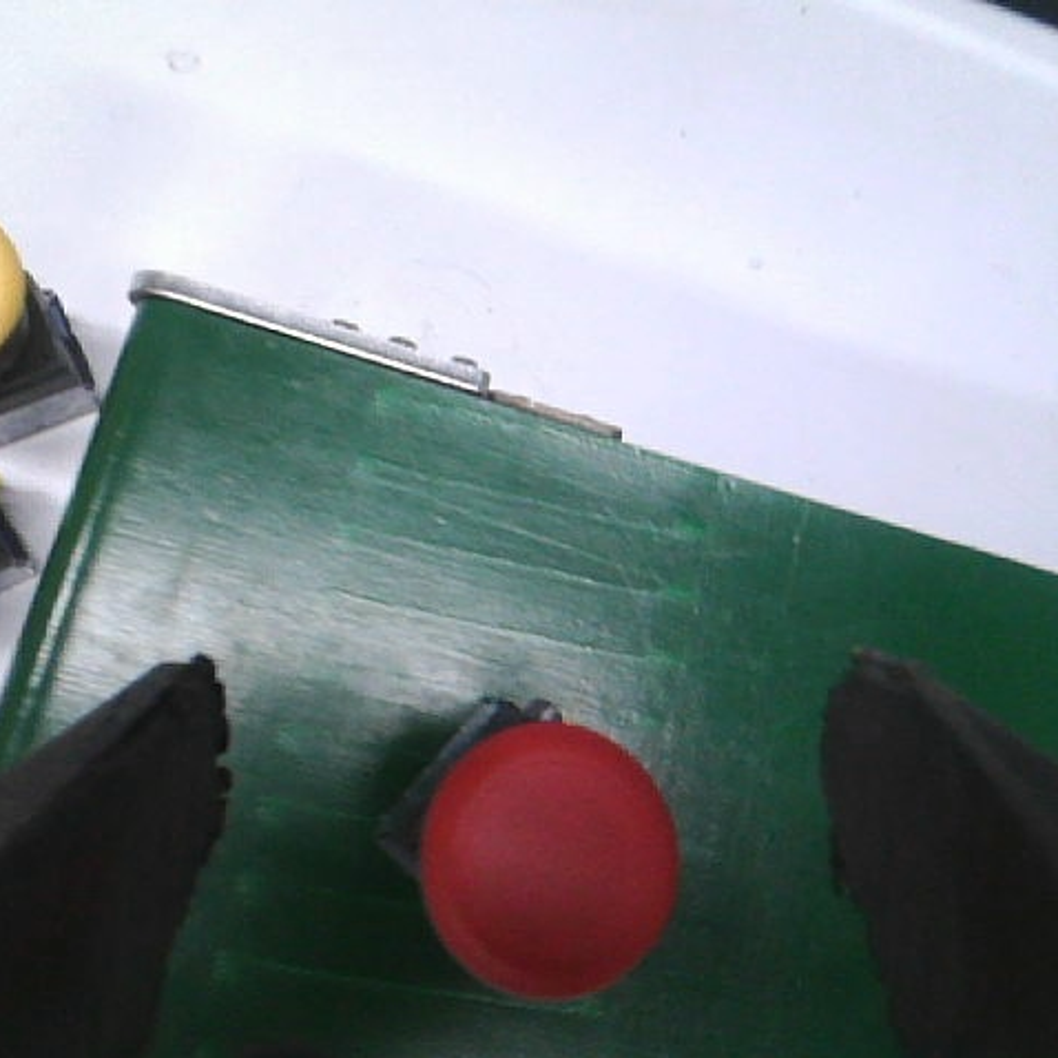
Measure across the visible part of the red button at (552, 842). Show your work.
Actual size ≈ 3.9 cm
Edge pixels: (447, 948), (636, 759)
Apparent size = sqrt((636 - 447)^2 + (948 - 759)^2) = 267 px
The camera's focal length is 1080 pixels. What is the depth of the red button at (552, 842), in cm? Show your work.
Distance from the camera = focal length * actual size / apparent size = 1080 * 3.9 / 267 = 15.8 cm
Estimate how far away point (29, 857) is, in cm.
7.9
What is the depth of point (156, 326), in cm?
23.5
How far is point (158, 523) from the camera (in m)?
0.228
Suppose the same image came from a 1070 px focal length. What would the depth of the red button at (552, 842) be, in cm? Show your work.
Distance from the camera = focal length * actual size / apparent size = 1070 * 3.9 / 267 = 15.6 cm
